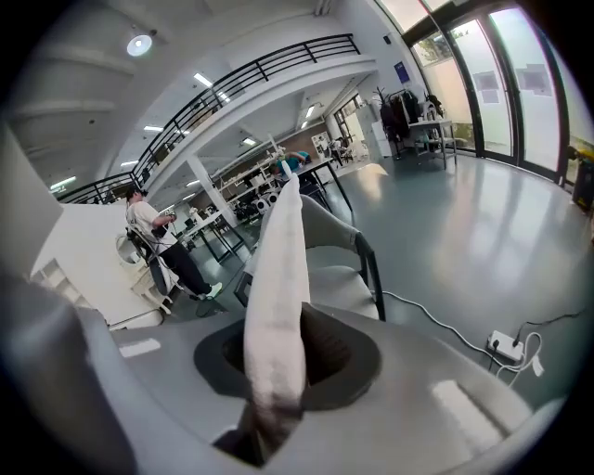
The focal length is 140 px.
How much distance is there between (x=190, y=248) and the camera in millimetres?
5380

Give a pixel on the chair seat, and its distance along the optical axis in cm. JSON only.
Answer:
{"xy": [339, 278], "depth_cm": 54.8}

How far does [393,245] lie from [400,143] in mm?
3315

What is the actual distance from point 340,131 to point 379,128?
7.978ft

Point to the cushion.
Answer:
(283, 269)

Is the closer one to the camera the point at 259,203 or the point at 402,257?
the point at 402,257

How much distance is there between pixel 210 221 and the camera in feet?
6.657

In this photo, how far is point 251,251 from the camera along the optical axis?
2.197 meters

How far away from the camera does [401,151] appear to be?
2.718m

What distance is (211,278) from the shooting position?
2.089 meters

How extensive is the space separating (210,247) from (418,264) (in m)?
2.789

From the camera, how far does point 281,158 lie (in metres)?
1.566

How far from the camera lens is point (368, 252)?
1.174 ft

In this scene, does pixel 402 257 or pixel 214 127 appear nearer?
pixel 402 257

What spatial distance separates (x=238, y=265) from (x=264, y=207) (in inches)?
73.07

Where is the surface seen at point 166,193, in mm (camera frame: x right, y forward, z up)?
(-5216, 4437, 1698)

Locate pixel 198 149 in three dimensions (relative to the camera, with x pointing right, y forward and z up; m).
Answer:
(-2.472, 2.865, 2.189)

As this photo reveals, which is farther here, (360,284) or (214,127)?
(214,127)

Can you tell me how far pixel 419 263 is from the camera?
80.6 centimetres
